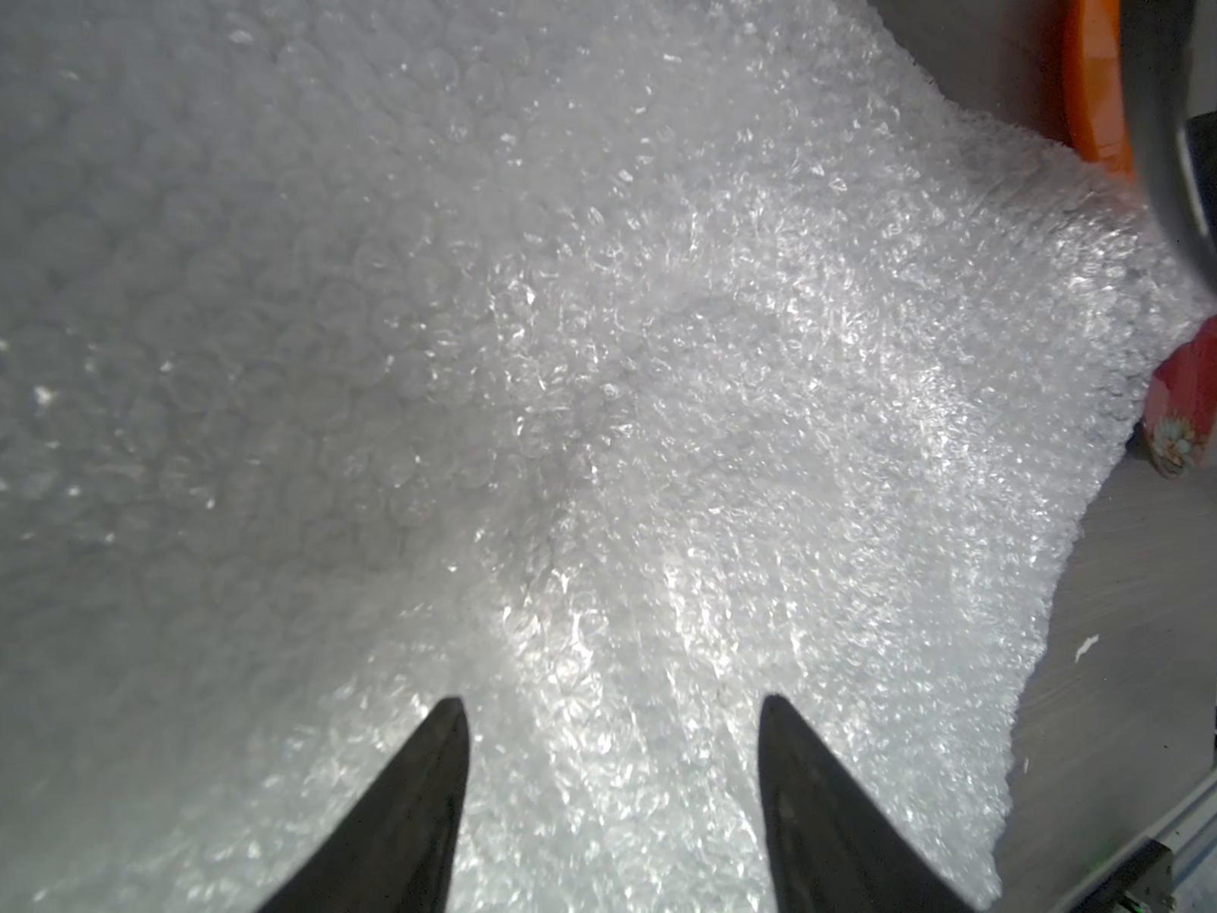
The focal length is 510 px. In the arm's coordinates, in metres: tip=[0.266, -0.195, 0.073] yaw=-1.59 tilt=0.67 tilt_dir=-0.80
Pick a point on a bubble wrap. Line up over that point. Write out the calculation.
Bubble wrap: pixel (556, 359)
Where the gripper would land: (498, 635)
Error right in the picture ≈ 0.015 m
Error up in the picture ≈ 0.073 m
Picture right, in the arm's axes = (cos(yaw), sin(yaw)) = (cos(-1.59), sin(-1.59)) = (-0.019, -1.000)
Picture up, in the arm's axes = (-sin(yaw), cos(yaw)) = (1.000, -0.019)
Move = error right · picture right + error up · picture up = 0.015 · (-0.019, -1.000) + 0.073 · (1.000, -0.019) = (0.073, -0.016) m
Goal = tip + move = (0.266, -0.195) + (0.073, -0.016) = (0.339, -0.211) m
Length of the move = √(0.073² + (-0.016)²) = 0.075 m
Lined up to begin with (within 0.02 m)? 0.075 ≥ 0.02, so no
